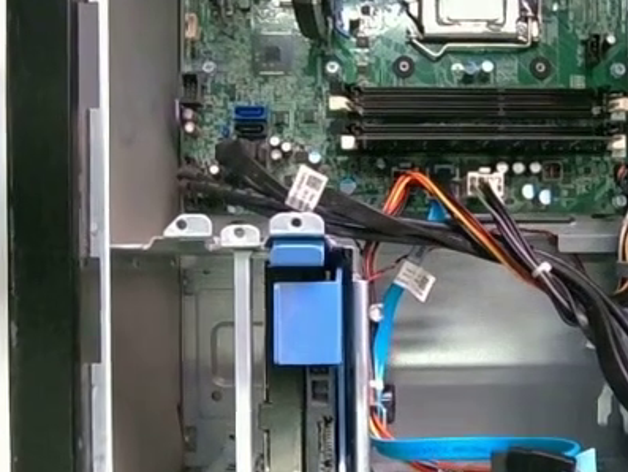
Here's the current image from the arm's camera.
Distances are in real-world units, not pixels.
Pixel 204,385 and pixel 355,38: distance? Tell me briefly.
The distance of pixel 204,385 from pixel 355,38 is about 208 mm.
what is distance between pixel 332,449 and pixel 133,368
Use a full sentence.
The direct distance between pixel 332,449 and pixel 133,368 works out to 112 mm.
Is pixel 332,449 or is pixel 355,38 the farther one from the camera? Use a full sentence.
Comparing pixel 332,449 with pixel 355,38, the object at greater depth is pixel 355,38.
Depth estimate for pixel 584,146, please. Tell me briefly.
Pixel 584,146 is at a depth of 320 mm.
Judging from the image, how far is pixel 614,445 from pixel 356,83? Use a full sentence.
Measured point to point, pixel 614,445 and pixel 356,83 are 250 mm apart.
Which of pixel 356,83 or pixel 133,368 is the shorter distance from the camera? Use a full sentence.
Between pixel 356,83 and pixel 133,368, the one closer to the camera is pixel 133,368.
